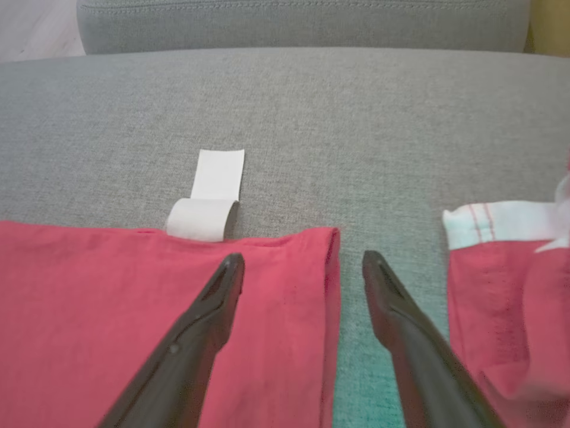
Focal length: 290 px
is the spot at (66, 226) more distant from the lens than the spot at (443, 405)
Answer yes or no.
=> yes
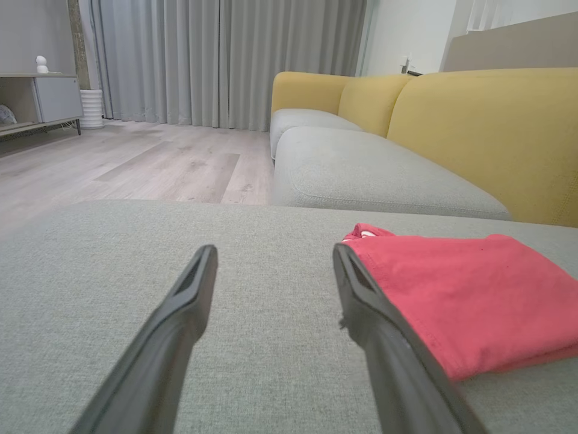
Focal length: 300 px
is the spot at (419, 141) more distant from the lens than the spot at (116, 24)
Answer yes or no.
=> no
